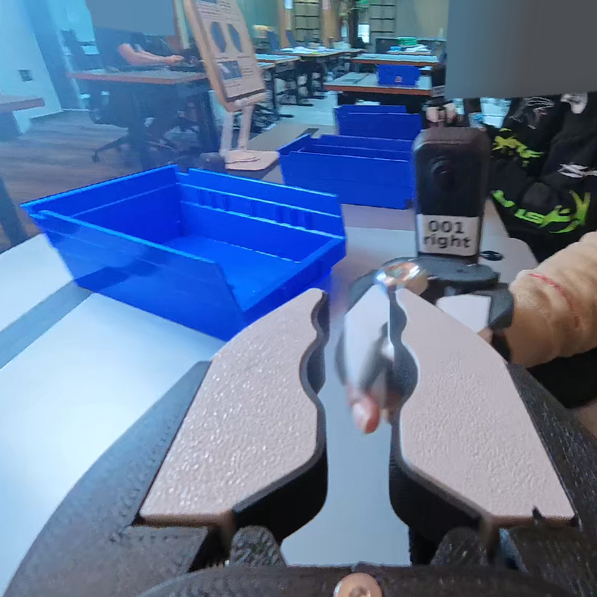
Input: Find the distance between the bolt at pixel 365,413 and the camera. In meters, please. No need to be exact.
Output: 0.20
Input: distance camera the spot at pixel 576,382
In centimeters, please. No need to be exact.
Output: 33
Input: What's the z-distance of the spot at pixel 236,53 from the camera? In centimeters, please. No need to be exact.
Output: 112
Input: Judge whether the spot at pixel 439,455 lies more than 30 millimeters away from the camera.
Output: yes
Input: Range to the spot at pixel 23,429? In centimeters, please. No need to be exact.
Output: 36
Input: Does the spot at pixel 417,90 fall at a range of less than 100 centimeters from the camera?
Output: no
